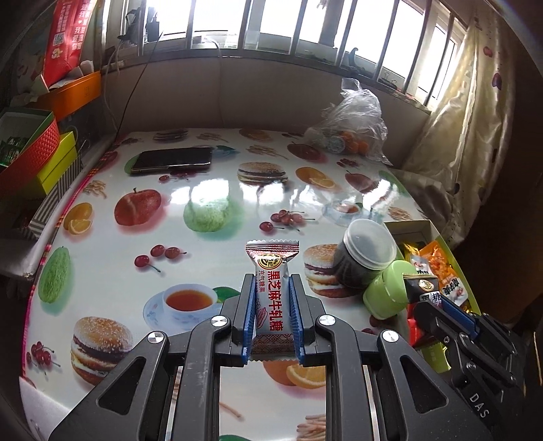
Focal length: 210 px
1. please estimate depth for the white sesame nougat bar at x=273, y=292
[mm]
108
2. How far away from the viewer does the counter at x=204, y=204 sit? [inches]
11.9
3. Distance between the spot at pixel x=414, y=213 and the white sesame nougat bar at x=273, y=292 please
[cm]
42.6
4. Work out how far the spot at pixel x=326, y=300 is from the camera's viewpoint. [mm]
229
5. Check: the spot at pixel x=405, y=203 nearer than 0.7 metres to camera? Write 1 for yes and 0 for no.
1
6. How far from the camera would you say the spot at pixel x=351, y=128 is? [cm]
44.3
